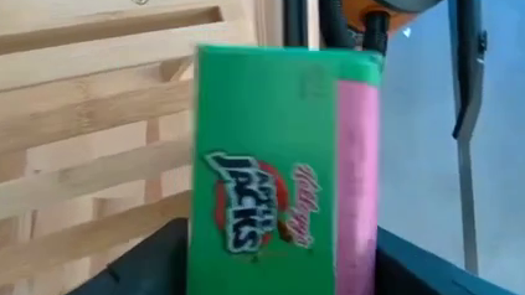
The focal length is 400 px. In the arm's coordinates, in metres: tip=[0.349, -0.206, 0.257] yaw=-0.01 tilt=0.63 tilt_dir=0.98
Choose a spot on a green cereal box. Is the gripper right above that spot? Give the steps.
Green cereal box: at (281, 210)
Going straight down, the gripper lands at: (274, 233)
Error right in the image ~ -0.013 m
Error up in the image ~ 0.005 m
Image right, in the arm's axes = (cos(yaw), sin(yaw)) = (cos(-0.01), sin(-0.01)) = (1.000, -0.010)
Image up, in the arm's axes = (-sin(yaw), cos(yaw)) = (0.010, 1.000)
Move = error right * image right + error up * image up = -0.013 * (1.000, -0.010) + 0.005 * (0.010, 1.000) = (-0.013, 0.005) m
Goal = tip + move = (0.349, -0.206) + (-0.013, 0.005) = (0.336, -0.201) m
Length of the move = sqrt((-0.013)**2 + 0.005**2) = 0.014 m
Lined up (within 0.02 m)? 0.014 < 0.02, so yes
